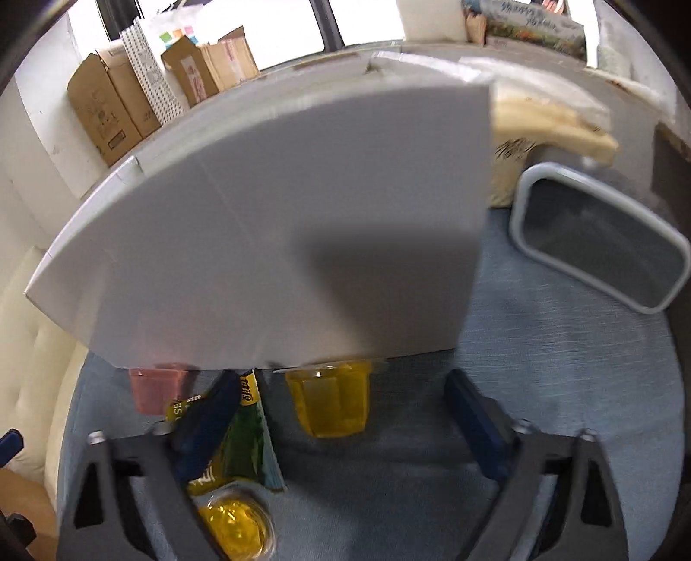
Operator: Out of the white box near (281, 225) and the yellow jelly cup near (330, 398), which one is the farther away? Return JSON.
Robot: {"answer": "yellow jelly cup"}
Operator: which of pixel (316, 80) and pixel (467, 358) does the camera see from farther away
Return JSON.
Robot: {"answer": "pixel (316, 80)"}
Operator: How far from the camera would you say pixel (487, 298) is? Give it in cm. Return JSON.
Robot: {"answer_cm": 13.9}
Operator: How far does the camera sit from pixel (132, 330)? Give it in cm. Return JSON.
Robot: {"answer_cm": 11.1}
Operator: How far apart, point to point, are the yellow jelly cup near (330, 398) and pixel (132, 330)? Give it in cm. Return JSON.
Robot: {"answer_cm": 11.2}
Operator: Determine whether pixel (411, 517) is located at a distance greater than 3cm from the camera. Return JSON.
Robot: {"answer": true}
